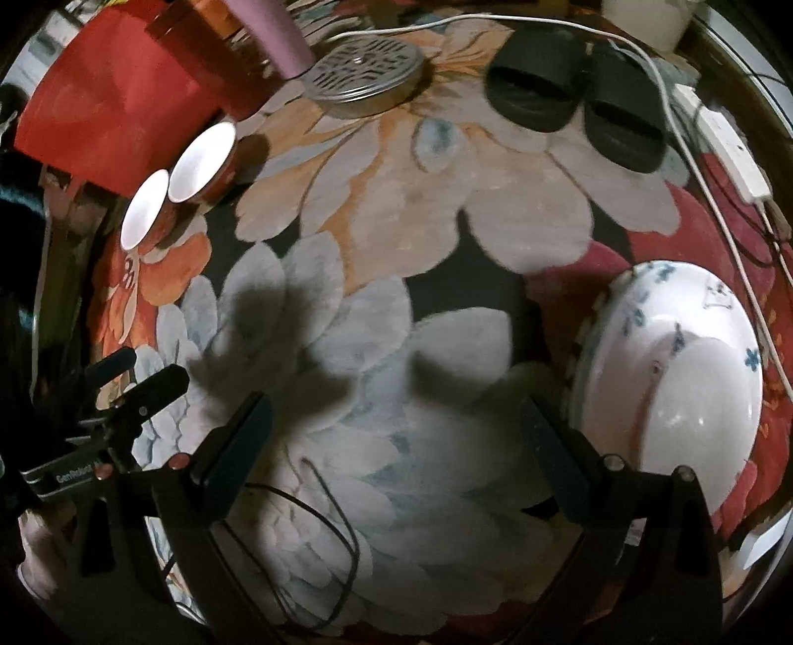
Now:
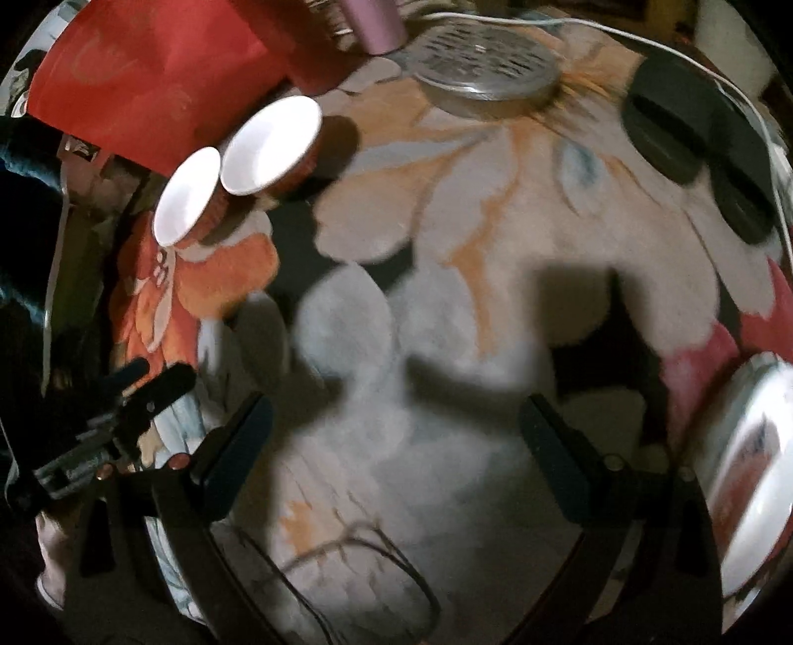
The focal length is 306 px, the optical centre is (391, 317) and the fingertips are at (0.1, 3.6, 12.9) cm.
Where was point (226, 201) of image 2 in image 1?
[175, 211]
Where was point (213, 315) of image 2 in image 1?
[167, 302]
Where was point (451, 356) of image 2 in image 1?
[326, 297]
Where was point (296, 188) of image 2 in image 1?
[224, 194]
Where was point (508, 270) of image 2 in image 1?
[368, 226]
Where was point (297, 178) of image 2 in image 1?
[221, 185]
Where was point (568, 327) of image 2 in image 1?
[419, 260]
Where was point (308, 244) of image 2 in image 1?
[231, 234]
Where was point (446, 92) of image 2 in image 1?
[326, 101]
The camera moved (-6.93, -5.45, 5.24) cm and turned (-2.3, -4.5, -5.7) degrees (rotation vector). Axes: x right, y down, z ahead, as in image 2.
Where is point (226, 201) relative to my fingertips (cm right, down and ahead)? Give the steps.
Same point in image 1: (175, 211)
Lens distortion: too large to triangulate
Depth by eye ≈ 26.0 cm
Right of the camera ≈ -16.6 cm
Down from the camera ≈ -11.6 cm
Offset = (right, down, depth) - fingertips = (-16.6, -11.6, 26.0) - (0.1, 3.6, 12.9) = (-16.7, -15.2, 13.1) cm
Would the fingertips close on that exact spot? no
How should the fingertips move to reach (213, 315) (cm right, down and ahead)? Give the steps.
Same point in image 1: (167, 302)
Lens distortion: too large to triangulate
Depth by eye ≈ 26.1 cm
Right of the camera ≈ -17.3 cm
Down from the camera ≈ -0.1 cm
Offset = (right, down, depth) - fingertips = (-17.3, -0.1, 26.1) - (0.1, 3.6, 12.9) = (-17.4, -3.7, 13.2) cm
Would the fingertips close on that exact spot? no
